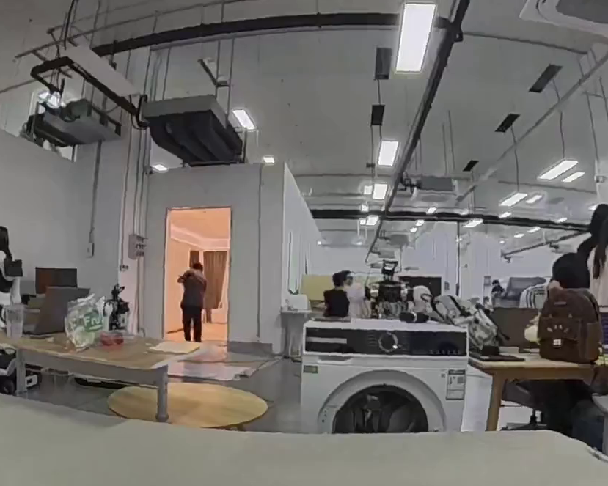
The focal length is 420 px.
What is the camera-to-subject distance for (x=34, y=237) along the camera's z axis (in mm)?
4836

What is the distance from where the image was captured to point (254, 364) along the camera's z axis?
5219 mm

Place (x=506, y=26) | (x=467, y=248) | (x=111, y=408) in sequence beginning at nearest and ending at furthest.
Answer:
1. (x=111, y=408)
2. (x=506, y=26)
3. (x=467, y=248)

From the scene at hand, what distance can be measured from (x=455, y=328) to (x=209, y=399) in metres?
1.22

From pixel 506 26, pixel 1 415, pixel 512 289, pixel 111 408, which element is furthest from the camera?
pixel 506 26

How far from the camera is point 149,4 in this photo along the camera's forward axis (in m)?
5.18

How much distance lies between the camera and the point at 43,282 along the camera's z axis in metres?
4.67

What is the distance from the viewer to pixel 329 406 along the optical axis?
1349mm

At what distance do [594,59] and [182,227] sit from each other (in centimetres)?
731.3

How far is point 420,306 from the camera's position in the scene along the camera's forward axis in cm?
177.5

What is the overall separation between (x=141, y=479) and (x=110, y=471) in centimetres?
7.6

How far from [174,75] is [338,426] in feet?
23.15

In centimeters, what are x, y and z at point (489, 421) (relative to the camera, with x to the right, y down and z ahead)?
(67.7, 61.1, 130.2)

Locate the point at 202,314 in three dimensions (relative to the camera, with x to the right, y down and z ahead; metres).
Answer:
(-1.598, 1.104, 6.372)

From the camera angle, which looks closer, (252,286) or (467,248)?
(252,286)

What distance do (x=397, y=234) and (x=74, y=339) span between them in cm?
734.7

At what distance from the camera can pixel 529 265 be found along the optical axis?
7734mm

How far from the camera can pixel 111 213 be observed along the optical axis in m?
5.90

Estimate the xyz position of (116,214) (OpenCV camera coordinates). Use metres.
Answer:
(-2.805, -0.503, 5.906)

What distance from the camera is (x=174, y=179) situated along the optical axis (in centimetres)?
653.3

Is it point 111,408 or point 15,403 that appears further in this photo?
point 111,408

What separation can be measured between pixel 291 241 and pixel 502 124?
5319 mm

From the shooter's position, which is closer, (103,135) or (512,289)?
(512,289)
